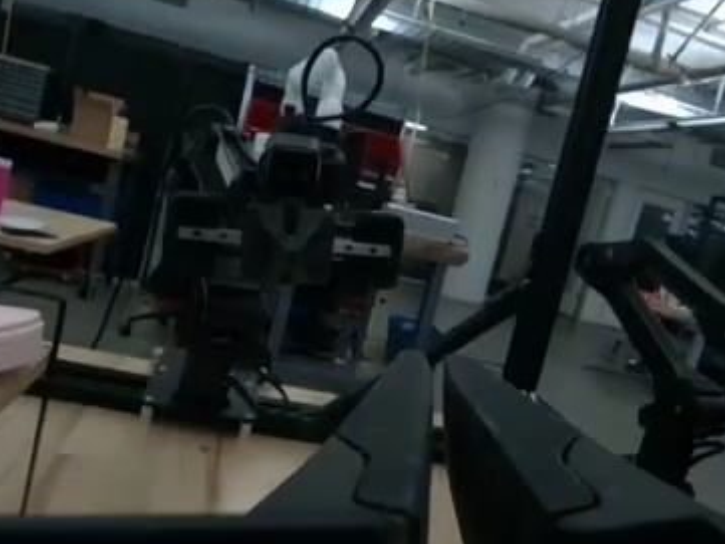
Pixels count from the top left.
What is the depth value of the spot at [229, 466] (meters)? About 0.654 m.
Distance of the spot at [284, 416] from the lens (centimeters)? About 75.5 cm.
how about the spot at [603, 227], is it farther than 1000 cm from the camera No.
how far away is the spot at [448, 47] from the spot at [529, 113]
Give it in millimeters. About 793 mm.
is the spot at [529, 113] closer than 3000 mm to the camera No.
